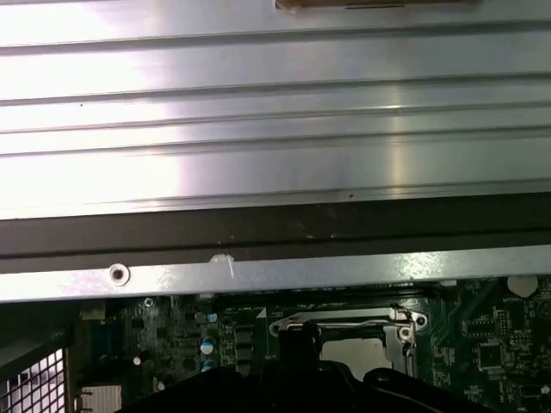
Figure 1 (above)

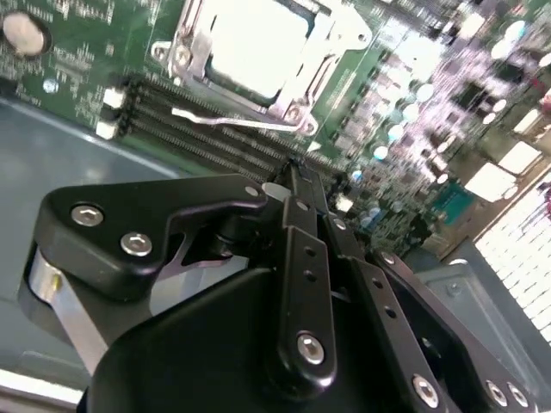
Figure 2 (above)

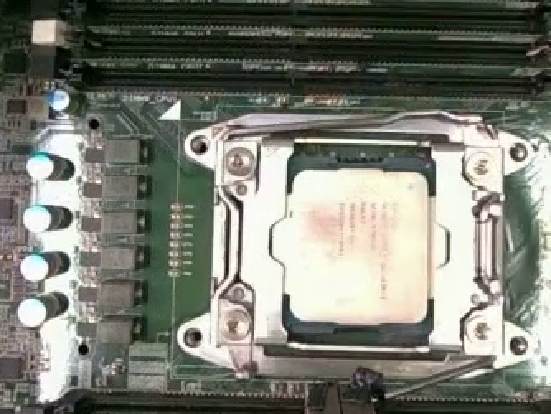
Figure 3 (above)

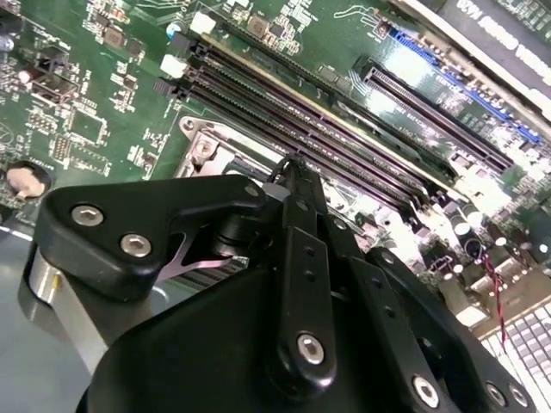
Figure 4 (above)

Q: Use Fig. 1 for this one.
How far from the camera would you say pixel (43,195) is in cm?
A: Approx. 24.0 cm
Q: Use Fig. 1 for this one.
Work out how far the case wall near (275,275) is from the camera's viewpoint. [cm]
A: Approx. 7.5 cm
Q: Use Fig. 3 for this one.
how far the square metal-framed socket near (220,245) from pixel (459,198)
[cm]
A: Approx. 7.1 cm
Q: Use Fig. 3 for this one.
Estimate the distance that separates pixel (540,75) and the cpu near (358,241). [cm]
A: Approx. 7.2 cm
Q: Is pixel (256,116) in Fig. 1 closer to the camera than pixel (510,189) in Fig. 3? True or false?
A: False
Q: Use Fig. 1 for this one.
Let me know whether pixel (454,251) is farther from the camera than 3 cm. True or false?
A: True
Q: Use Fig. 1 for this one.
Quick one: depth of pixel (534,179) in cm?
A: Approx. 24.7 cm
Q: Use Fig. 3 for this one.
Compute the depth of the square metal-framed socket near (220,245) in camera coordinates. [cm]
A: Approx. 19.4 cm
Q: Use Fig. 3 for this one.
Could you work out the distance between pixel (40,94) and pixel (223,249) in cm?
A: Approx. 7.4 cm
